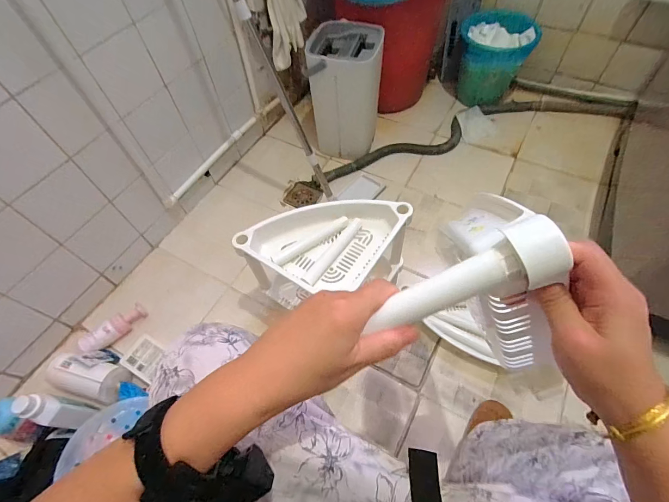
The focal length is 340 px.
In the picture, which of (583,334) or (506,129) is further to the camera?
(506,129)

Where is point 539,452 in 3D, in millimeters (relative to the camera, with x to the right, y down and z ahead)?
(292, 286, 485)

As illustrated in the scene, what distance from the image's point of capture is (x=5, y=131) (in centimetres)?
67.0

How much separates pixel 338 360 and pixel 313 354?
0.02 metres

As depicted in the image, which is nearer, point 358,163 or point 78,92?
point 78,92

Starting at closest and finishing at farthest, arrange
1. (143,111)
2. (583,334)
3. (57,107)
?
(583,334) < (57,107) < (143,111)

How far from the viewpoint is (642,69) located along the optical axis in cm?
130.7

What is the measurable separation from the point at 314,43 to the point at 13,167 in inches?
33.30

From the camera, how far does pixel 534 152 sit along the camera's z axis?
1.31 meters

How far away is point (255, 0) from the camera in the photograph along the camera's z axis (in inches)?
43.71

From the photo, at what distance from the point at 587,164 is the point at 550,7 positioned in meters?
0.63

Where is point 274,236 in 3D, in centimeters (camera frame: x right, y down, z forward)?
(-13.4, -3.2, 75.4)

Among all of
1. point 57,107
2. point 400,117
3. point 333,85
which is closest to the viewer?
point 57,107

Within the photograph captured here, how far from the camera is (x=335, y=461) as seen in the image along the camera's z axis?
1.143 ft

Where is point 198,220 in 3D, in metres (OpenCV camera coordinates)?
(-0.463, -0.106, 1.167)

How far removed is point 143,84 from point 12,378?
0.85 metres

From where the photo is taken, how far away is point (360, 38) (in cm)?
108.4

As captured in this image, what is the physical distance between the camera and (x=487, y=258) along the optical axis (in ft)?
0.80

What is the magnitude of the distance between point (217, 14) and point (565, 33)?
1.32 meters

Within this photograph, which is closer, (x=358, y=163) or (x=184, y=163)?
(x=184, y=163)

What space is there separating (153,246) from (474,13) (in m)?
1.54

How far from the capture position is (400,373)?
870 millimetres

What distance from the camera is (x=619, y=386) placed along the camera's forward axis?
0.721 ft
